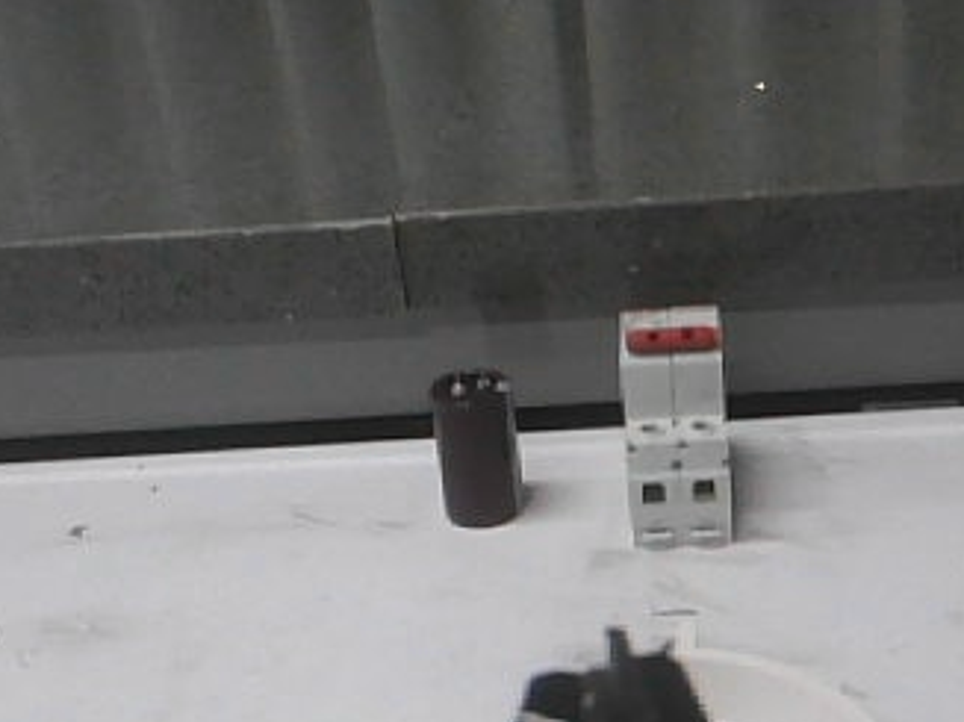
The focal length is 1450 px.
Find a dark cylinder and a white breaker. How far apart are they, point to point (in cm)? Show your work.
Dark cylinder: pixel (473, 414), depth ≈ 51.0 cm
White breaker: pixel (670, 346), depth ≈ 49.3 cm
Gap in the image plane ≈ 7.3 cm
Depth gap = 51.0 - 49.3 = 1.7 cm
Straight-line distance = √(gap in the image plane² + depth gap²) = √(7.3² + 1.7²) = 7.5 cm
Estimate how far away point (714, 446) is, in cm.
48.7
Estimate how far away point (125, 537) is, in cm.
54.7
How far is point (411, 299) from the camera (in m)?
0.575
